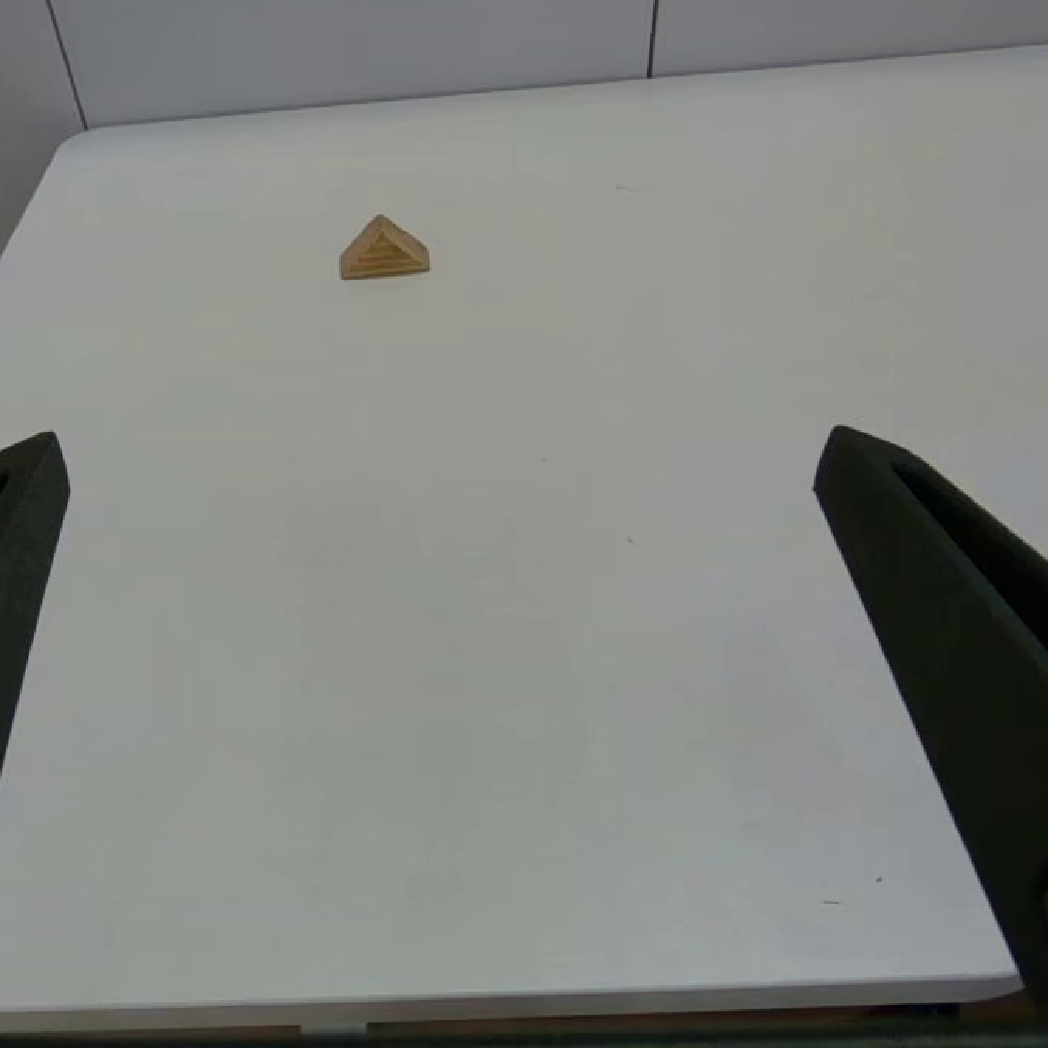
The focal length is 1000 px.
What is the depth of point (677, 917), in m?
0.282
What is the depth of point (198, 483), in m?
0.430
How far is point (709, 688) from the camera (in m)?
0.334
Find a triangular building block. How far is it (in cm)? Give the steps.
Position in the image: (384, 250)
Edge pixels: (346, 250), (421, 241)
Size in the image = √((421 − 346)² + (250 − 241)²) = 76 px
Actual size ≈ 4.0 cm
Distance from the camera = focal length × actual size / size in the image = 1000 × 4.0 / 76 = 52.6 cm
